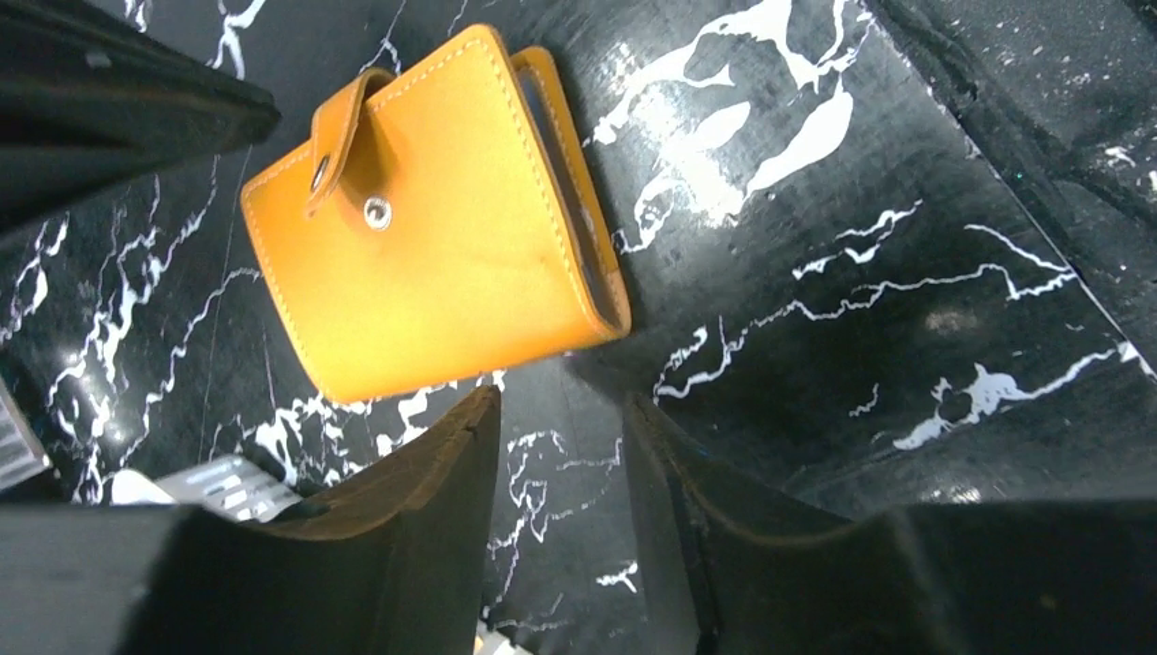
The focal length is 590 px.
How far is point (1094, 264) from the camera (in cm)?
11.7
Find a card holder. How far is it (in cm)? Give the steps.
Location: (427, 225)
Edges: (376, 69), (474, 374)
Span in the image = √((474 − 376)² + (374 − 69)²) = 320 px
Actual span ≈ 8.3 cm
Distance = focal length × actual span ÷ span in the image = 590 × 8.3 ÷ 320 = 15.3 cm
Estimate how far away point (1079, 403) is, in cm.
11.4
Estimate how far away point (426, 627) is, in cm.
7.3
